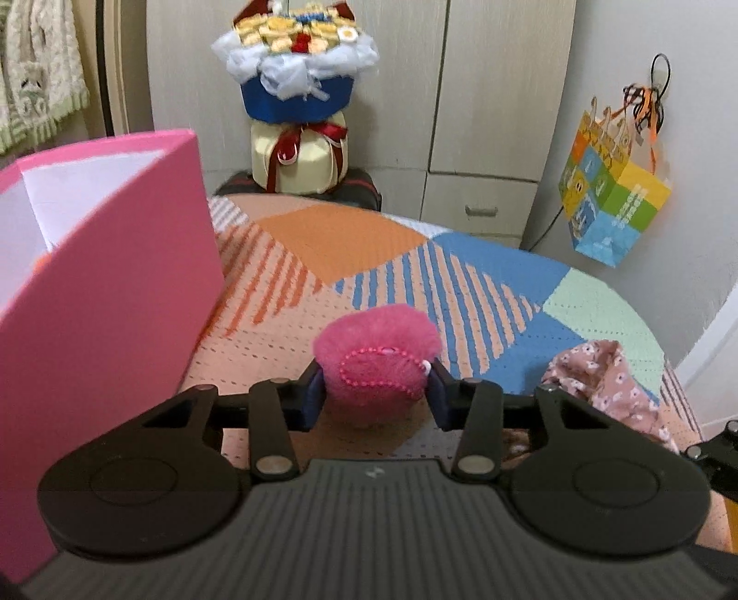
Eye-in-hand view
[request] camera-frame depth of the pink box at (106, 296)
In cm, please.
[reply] 10.1
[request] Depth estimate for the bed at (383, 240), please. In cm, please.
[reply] 30.5
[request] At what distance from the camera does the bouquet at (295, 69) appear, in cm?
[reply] 41.6
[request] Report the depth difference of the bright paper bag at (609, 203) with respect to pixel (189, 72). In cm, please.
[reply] -14.5
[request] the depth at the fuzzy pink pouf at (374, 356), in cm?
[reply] 13.1
